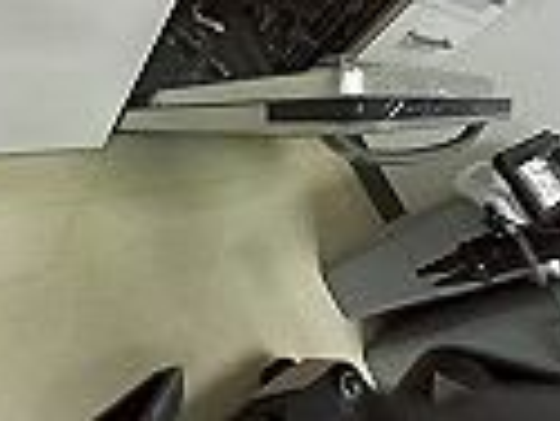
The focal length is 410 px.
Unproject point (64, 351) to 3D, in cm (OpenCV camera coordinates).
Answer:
(-45.1, 29.7, 81.2)

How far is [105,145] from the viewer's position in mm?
1100

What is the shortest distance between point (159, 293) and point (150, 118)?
43.3 cm

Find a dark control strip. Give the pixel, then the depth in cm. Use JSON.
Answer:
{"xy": [392, 109], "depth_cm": 54.2}

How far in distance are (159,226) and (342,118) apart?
69.9cm

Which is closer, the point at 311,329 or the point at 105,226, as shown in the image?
the point at 105,226

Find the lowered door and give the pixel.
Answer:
[315,96]

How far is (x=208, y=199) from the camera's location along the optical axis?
1.24m

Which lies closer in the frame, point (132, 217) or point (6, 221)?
point (6, 221)

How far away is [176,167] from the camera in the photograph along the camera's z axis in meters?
1.22

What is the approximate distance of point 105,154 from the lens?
1085 mm

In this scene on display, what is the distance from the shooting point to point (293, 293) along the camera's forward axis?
4.177ft

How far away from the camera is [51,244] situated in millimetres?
891

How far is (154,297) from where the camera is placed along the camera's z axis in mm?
981

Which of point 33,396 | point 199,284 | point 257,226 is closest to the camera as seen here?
point 33,396

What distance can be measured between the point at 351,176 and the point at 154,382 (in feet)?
5.65

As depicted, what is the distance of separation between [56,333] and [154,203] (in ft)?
1.39

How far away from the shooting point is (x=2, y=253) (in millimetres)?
822

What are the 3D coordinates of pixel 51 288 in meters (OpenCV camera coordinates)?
(-0.502, 0.173, 0.849)
